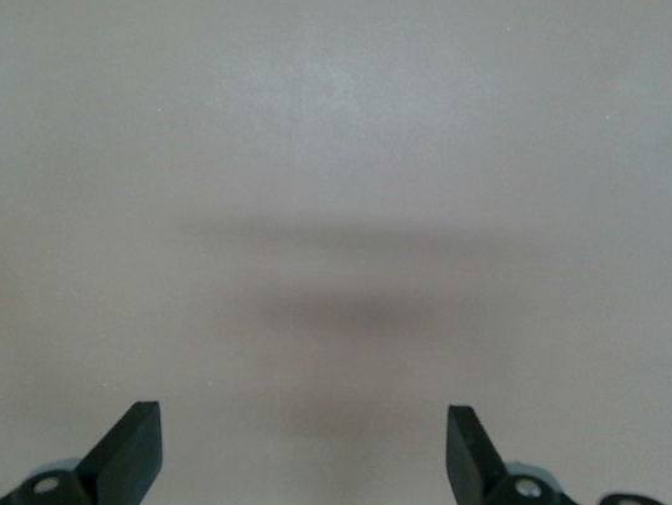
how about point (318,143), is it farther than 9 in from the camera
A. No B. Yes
B. Yes

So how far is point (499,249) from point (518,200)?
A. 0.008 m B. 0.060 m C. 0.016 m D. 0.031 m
B. 0.060 m

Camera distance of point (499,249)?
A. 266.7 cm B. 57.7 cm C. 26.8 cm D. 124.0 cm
B. 57.7 cm

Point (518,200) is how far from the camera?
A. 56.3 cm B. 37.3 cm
A. 56.3 cm

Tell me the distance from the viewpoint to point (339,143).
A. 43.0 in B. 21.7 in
B. 21.7 in

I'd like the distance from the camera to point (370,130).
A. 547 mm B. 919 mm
A. 547 mm

